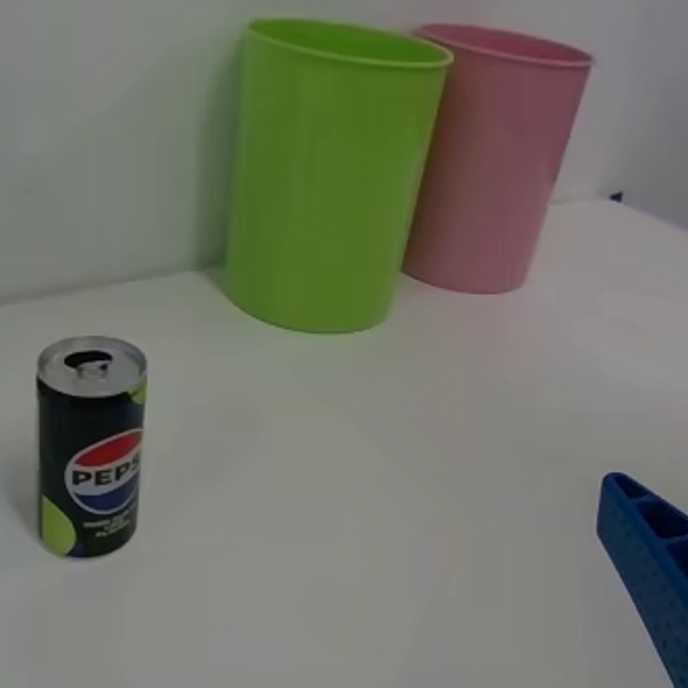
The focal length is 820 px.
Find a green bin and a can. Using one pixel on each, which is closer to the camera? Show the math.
Green bin: pixel (328, 170), depth ≈ 60.6 cm
Can: pixel (92, 444), depth ≈ 38.0 cm
Compare the depths: 38.0 < 60.6
Closer: can
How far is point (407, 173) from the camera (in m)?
0.635
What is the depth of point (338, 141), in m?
0.595
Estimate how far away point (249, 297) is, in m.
0.676
